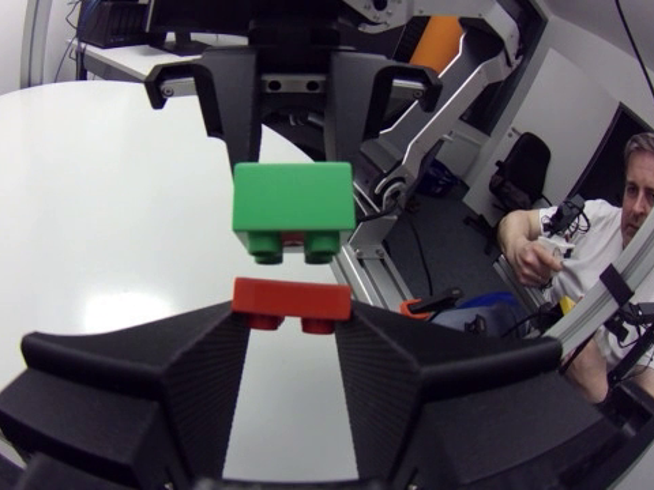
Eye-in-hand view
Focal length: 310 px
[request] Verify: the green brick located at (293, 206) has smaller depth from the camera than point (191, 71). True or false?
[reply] true
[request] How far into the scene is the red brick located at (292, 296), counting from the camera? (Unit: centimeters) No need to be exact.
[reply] That's 9 cm.
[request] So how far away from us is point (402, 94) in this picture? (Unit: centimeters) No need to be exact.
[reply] 15 cm, roughly.
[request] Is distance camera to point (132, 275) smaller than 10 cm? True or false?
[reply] false
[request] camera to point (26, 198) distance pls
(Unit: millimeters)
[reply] About 264 mm from the camera.
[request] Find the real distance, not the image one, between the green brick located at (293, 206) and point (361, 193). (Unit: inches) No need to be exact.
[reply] Roughly 13 in in a straight line.
